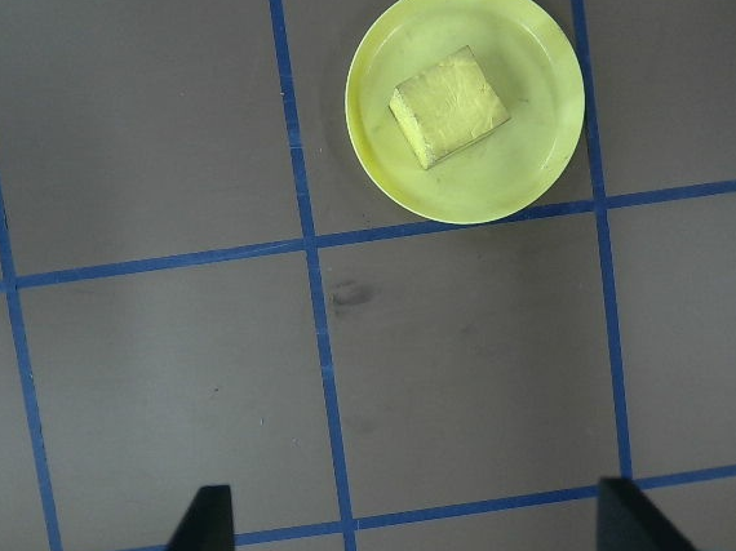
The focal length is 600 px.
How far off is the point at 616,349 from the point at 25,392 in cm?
48.6

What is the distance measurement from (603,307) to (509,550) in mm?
219

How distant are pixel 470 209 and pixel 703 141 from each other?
0.649 ft

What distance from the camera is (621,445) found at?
49.9cm

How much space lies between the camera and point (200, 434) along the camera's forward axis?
49.2 cm

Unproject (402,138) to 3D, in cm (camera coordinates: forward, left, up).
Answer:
(47.1, -2.7, 10.8)

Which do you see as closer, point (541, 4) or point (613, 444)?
point (541, 4)

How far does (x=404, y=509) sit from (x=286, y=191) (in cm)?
28.1

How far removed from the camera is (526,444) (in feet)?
1.633

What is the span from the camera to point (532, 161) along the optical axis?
47.3 centimetres

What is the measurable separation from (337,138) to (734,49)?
325mm

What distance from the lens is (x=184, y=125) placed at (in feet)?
1.546

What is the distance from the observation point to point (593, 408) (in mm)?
496

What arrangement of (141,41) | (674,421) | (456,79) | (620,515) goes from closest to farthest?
1. (620,515)
2. (456,79)
3. (141,41)
4. (674,421)

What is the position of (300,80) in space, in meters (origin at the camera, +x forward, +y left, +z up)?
(0.470, 0.053, 0.154)

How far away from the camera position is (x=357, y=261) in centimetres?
48.2

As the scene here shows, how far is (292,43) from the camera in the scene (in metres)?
0.468

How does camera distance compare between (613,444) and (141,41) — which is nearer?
(141,41)

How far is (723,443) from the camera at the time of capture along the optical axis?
1.643ft

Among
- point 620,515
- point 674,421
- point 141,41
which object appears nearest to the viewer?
point 620,515

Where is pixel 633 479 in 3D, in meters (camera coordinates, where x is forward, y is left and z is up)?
(0.502, -0.223, -0.171)

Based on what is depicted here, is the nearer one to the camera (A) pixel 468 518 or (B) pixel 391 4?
(B) pixel 391 4

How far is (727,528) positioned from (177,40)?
60.7 centimetres
